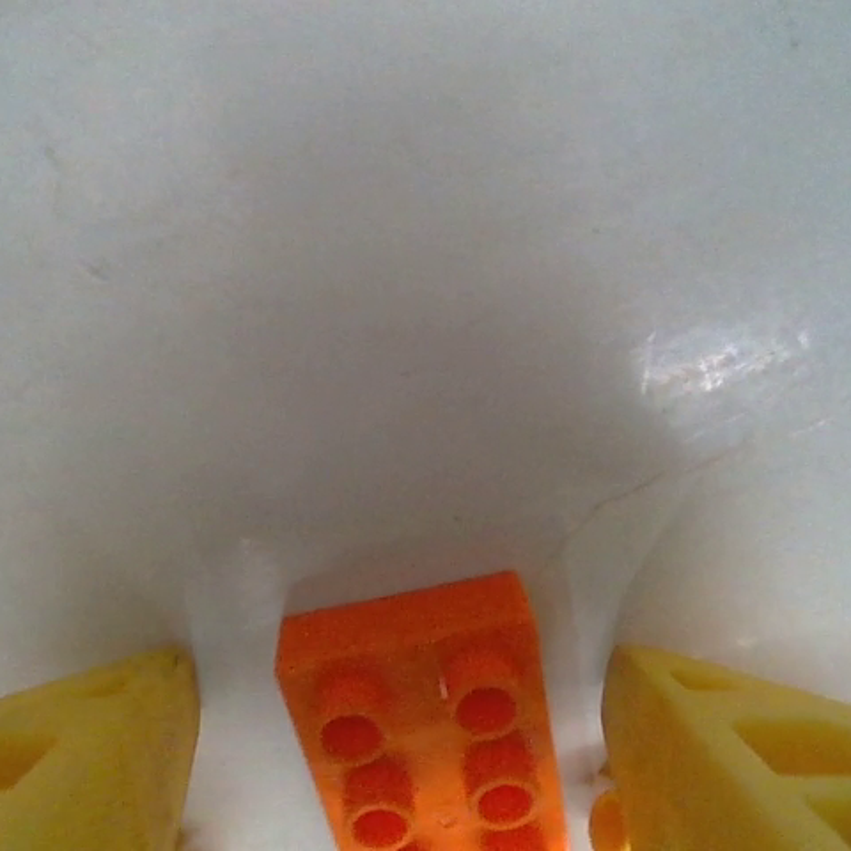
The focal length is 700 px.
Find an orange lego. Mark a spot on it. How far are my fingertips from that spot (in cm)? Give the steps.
Where the fingertips would meet: pixel (399, 683), depth ≈ 9.4 cm
Orange lego: pixel (412, 690), depth ≈ 8.2 cm
Ahead = object depth - fingertip depth = 8.2 - 9.4 = -1.2 cm
Right of the fingertips ≈ 0.1 cm
Down from the fingertips ≈ -0.3 cm
Total distance = √(ahead² + right² + down²) = √((-1.2)² + 0.1² + (-0.3)²) = 1.2 cm
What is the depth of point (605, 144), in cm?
7.0
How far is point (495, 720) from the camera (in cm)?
8.2
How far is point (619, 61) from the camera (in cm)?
6.7
